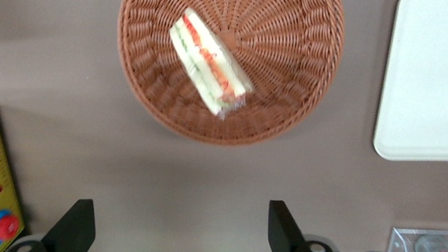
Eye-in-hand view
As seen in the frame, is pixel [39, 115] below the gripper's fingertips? no
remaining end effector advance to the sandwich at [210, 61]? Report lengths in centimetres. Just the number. 21.1
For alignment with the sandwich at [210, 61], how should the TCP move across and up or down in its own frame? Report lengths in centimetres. 1.9 to the right / 7.6 up
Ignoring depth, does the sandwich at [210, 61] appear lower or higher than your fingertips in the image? higher
